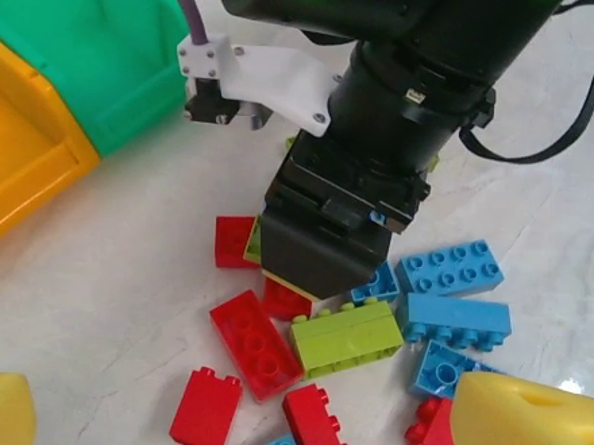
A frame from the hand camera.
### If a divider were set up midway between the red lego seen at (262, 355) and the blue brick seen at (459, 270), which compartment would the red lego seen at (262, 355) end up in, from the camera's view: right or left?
left

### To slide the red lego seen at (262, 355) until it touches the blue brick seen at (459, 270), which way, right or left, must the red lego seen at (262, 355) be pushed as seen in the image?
right

